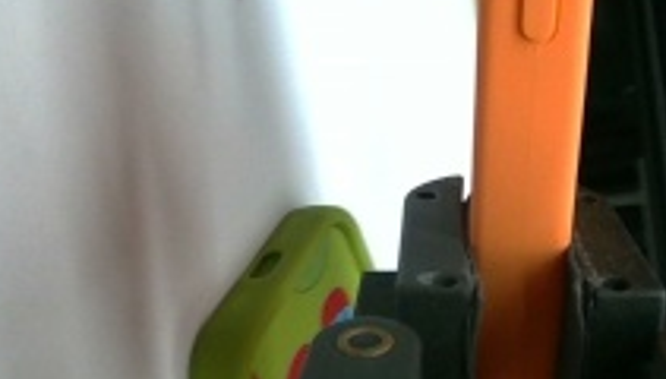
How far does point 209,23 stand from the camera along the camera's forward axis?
17.5 centimetres

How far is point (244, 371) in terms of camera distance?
0.154 m

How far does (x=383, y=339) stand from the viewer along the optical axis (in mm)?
70

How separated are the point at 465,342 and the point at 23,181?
85mm

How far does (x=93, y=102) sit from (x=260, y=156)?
0.056 meters

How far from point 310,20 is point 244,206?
0.073 m

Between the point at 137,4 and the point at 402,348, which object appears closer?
the point at 402,348

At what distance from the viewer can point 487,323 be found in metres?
0.083

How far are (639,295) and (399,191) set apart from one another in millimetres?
204

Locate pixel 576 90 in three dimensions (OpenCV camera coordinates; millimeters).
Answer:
(27, -11, 73)

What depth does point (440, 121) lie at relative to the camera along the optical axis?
0.330 metres

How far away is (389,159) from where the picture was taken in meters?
0.268

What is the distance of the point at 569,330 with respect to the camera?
77 mm

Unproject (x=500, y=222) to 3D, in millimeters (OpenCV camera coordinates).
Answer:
(20, 4, 79)

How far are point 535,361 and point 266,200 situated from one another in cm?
11.6

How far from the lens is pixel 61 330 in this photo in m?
0.129

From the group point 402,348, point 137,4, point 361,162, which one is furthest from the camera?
point 361,162

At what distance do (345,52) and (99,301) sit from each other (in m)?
0.136

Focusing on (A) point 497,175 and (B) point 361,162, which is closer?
(A) point 497,175

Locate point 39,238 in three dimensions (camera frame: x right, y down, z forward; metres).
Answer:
(-0.050, 0.008, 0.126)

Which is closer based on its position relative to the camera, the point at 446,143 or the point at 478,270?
the point at 478,270

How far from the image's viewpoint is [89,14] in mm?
141

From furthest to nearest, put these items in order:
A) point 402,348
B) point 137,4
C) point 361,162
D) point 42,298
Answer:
point 361,162 > point 137,4 > point 42,298 > point 402,348
